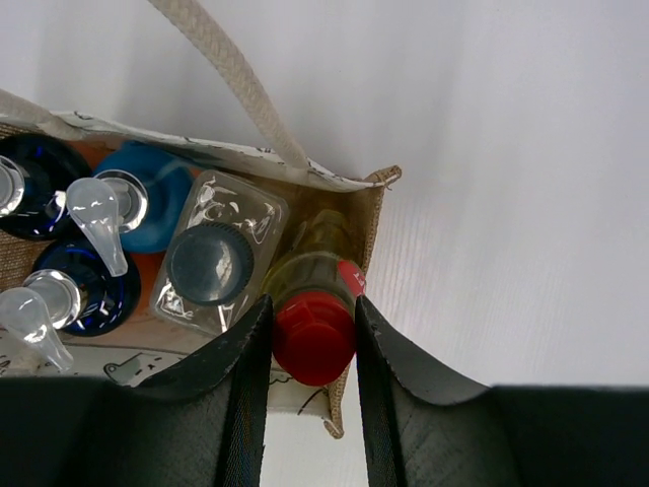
**Estimate how far from the lens the spot at <163, 20> is. No need to be exact.**
317 millimeters from the camera.

**Depth of the spot at <69, 126> from the viewer? No need to be exact.**
Estimated at 185 millimeters.

**From where the camera is, is the spot at <500, 309> the more distant one compared to the spot at <71, 312>? Yes or no?**
yes

